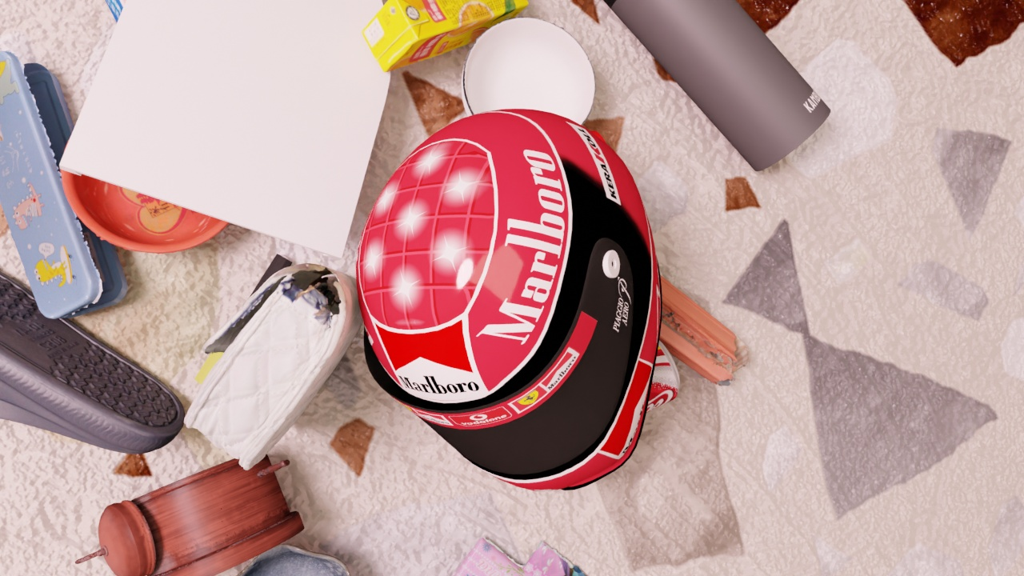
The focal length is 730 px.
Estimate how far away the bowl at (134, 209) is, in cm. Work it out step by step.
Edges: (60, 170), (227, 225)
Real size across the line of sight ≈ 14.0 cm
Size in the image = √((227 - 60)² + (225 - 170)²) = 176 px
Depth = focal length · real size / size in the image = 730 · 14.0 / 176 = 58.1 cm
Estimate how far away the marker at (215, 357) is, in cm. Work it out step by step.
Edges: (285, 257), (195, 377)
Real size across the line of sight ≈ 12.5 cm
Size in the image = √((285 - 195)² + (377 - 257)²) = 150 px
Depth = focal length · real size / size in the image = 730 · 12.5 / 150 = 60.8 cm
